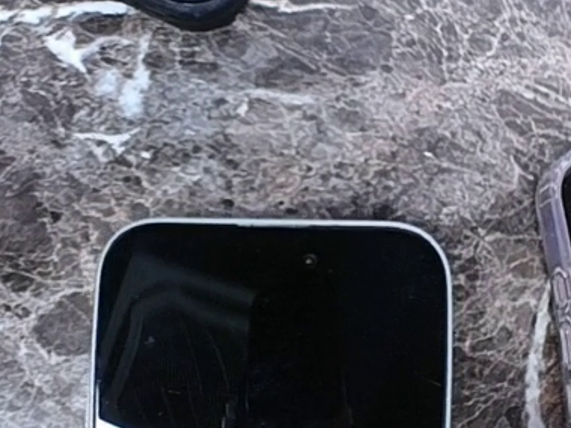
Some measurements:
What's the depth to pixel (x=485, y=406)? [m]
around 0.115 metres

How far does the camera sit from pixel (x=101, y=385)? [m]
around 0.096 metres

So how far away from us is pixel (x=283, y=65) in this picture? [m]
around 0.140 metres

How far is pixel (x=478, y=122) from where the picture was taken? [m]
around 0.137 metres

